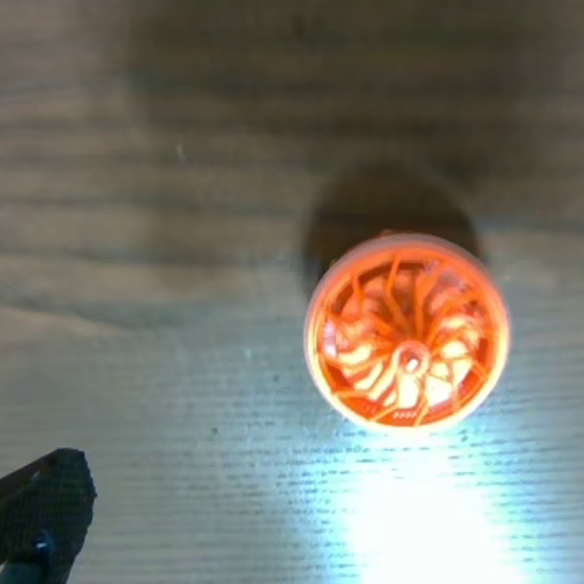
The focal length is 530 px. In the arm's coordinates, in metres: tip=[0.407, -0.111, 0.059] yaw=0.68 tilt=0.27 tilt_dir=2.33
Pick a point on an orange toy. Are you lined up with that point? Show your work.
Orange toy: at (409, 334)
Spot straight below the gripper: (332, 395)
Gap right in the image ≈ 0.019 m
Gap up in the image ≈ 0.017 m
Image right, in the arm's axes = (cos(yaw), sin(yaw)) = (cos(0.68), sin(0.68)) = (0.778, 0.629)
Image up, in the arm's axes = (-sin(yaw), cos(yaw)) = (-0.629, 0.778)
Move = gap right * image right + gap up * image up = 0.019 * (0.778, 0.629) + 0.017 * (-0.629, 0.778) = (0.004, 0.025) m
Target = tip + move = (0.407, -0.111) + (0.004, 0.025) = (0.411, -0.086) m
Length of the move = sqrt(0.004^2 + 0.025^2) = 0.025 m
Lined up (within 0.02 m)? 0.025 >= 0.02, so no
